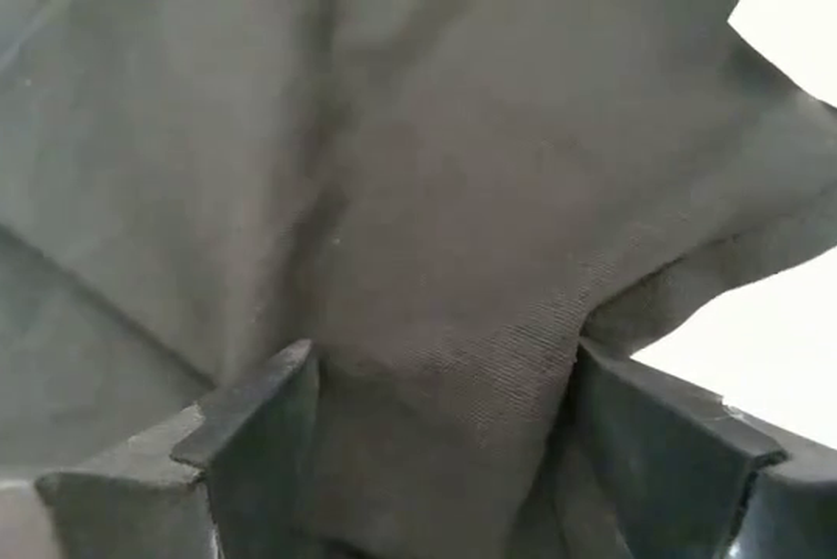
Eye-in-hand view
Left/right offset of the small white tag at 822,38 with respect to the end effector? Answer in a sentence. I'd say 104 mm to the right.
From the tips of the fingers, how far is it to the cloth at 442,184? Answer in a sentence. The cloth at 442,184 is 51 mm away.
From the camera's perspective on the wrist, up or down to point at the small white tag at 822,38? Tell me briefly. Up.
